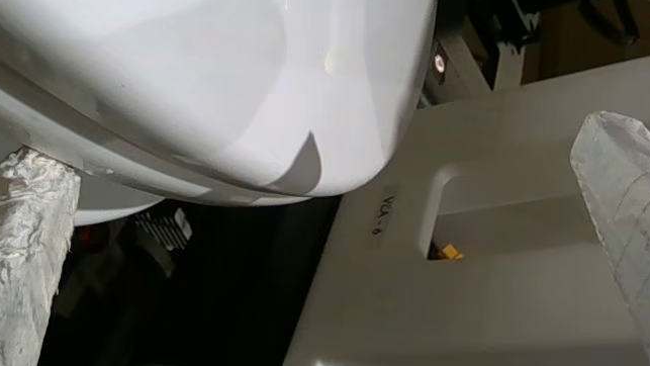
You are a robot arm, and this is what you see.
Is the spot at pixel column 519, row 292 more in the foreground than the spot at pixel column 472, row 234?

Yes.

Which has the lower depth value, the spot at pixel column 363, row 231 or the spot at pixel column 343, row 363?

The spot at pixel column 343, row 363.

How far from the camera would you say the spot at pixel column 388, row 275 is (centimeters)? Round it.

Approx. 31 cm.

